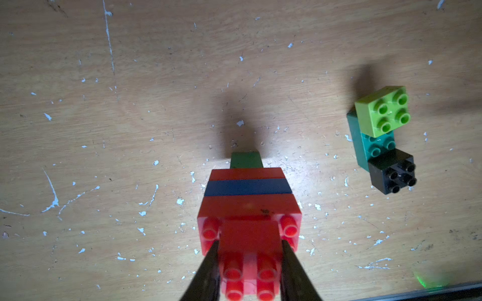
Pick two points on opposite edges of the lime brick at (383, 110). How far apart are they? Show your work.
Real size ≈ 3.4 cm
Edges: (375, 92), (392, 130)
Size in the image = √((392 - 375)² + (130 - 92)²) = 42 px
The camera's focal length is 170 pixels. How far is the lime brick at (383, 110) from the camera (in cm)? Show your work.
Depth = focal length · real size / size in the image = 170 · 3.4 / 42 = 13.8 cm
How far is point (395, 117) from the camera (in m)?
0.146
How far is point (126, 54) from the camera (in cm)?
15.1
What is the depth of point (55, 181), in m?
0.190
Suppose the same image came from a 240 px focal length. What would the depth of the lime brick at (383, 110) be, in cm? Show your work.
Depth = focal length · real size / size in the image = 240 · 3.4 / 42 = 19.4 cm
